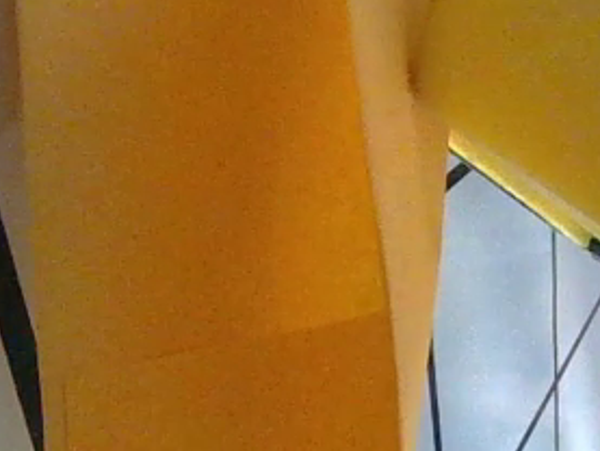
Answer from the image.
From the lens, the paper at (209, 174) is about 10.3 cm away.
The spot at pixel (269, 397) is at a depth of 10.7 cm.
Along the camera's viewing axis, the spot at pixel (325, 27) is 10.9 cm out.
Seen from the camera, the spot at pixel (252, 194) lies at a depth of 10.7 cm.
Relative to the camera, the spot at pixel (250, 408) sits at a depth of 10.6 cm.
